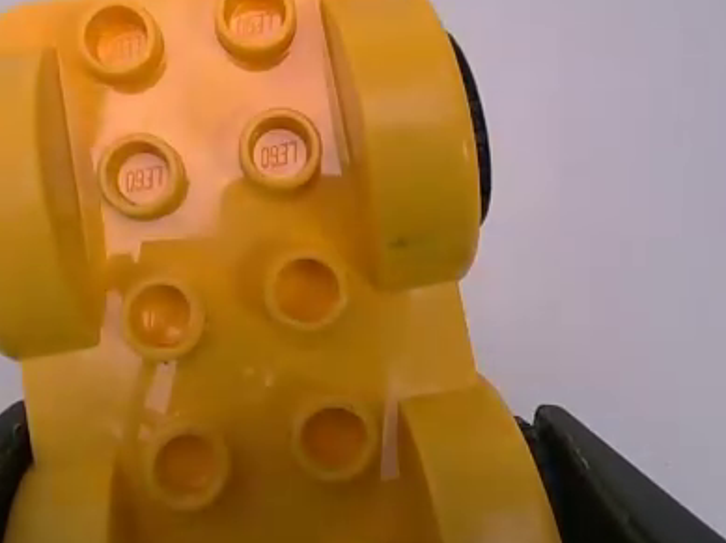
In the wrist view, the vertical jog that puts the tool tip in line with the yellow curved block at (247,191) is 1.5 in up.
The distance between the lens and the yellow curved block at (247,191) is 3.1 in.
